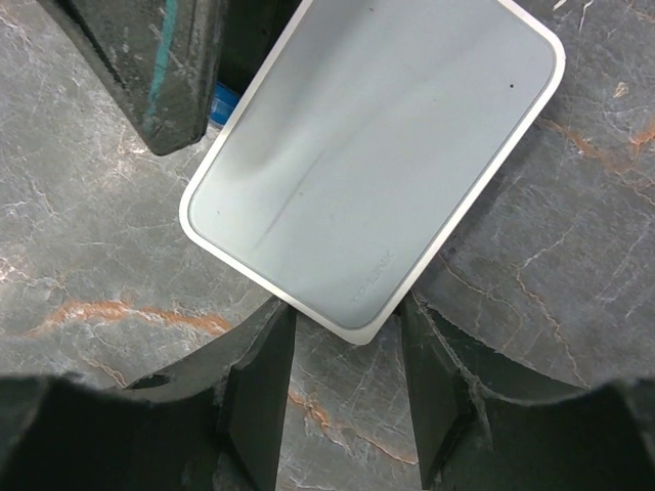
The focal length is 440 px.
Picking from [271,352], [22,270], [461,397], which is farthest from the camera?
[22,270]

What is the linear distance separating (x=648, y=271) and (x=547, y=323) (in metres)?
0.038

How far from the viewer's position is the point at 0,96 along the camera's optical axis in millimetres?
156

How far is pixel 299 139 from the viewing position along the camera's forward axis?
0.124 metres

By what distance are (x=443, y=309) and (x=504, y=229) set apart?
0.111 feet

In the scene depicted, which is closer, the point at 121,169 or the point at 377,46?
the point at 377,46

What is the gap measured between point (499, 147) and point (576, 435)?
96mm

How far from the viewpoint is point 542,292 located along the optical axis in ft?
0.482

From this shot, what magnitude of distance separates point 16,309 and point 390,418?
0.143 meters

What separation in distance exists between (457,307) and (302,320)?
0.055 meters

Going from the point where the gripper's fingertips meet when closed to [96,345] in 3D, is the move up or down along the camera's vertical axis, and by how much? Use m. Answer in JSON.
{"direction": "down", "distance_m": 0.019}

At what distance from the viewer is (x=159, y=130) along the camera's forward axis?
9.9cm

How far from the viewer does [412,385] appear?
11.2 centimetres

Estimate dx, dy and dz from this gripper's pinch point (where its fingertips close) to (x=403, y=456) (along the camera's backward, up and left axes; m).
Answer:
(-0.012, -0.061, -0.022)

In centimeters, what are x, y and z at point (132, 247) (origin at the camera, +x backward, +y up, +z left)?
(-15.9, -0.1, 6.8)

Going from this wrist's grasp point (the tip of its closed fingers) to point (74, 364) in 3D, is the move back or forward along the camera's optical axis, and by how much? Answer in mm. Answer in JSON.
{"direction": "forward", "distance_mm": 19}

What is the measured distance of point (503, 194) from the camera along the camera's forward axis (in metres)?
0.144

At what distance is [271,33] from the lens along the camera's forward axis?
130 mm

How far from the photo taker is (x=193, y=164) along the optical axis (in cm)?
15.3

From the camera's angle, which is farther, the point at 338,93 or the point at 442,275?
the point at 442,275

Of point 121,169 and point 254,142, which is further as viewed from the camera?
point 121,169

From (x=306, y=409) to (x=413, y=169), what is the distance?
9.6 centimetres

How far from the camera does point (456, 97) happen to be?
119mm

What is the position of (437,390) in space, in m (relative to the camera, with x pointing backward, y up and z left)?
(-0.084, -0.028, -0.021)

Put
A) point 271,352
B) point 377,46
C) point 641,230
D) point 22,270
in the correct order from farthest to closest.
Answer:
point 22,270 → point 641,230 → point 377,46 → point 271,352

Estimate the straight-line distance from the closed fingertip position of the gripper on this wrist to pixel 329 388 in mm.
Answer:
37

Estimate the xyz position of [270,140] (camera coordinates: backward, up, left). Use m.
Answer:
(-0.125, 0.029, 0.016)
